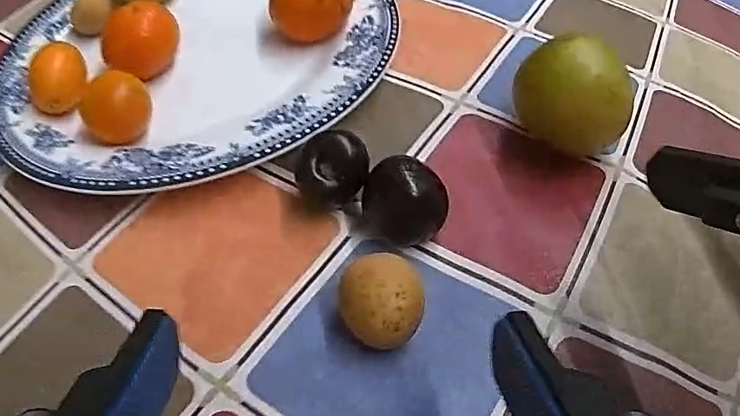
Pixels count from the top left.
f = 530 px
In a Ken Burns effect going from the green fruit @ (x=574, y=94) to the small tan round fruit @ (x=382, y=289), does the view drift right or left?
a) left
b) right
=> a
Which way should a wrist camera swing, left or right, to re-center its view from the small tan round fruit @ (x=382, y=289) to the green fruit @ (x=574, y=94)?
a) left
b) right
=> b
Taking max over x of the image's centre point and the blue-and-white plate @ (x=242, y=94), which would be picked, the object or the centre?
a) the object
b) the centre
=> b
